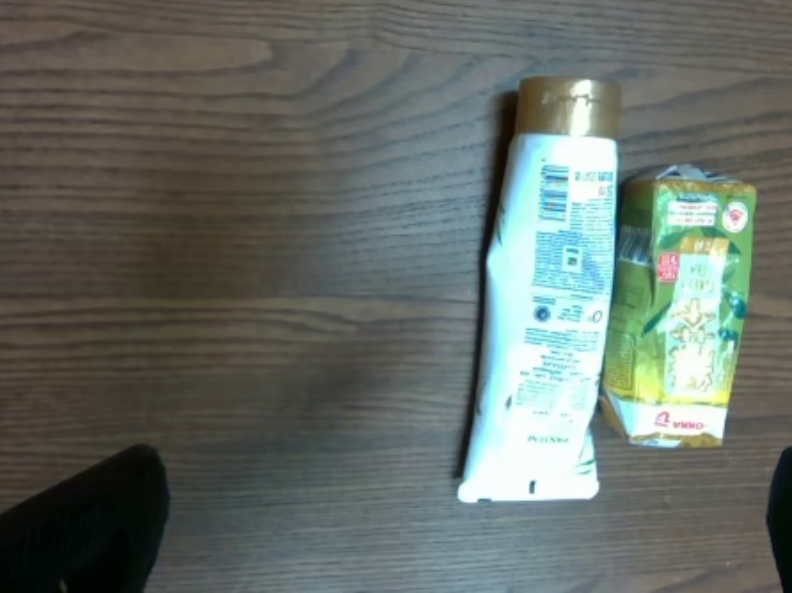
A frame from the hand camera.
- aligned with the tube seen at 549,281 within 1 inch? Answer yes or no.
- No.
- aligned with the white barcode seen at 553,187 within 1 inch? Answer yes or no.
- No.
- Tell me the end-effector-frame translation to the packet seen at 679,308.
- 10.0 centimeters right, then 5.5 centimeters down, then 15.7 centimeters forward.
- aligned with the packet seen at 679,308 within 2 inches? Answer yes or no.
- No.
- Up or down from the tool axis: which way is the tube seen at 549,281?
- Down.
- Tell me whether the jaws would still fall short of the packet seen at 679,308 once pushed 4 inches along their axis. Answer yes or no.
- Yes.
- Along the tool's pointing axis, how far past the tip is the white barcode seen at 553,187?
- About 17.9 centimeters.
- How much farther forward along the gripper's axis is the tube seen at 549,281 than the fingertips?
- About 17.0 centimeters.
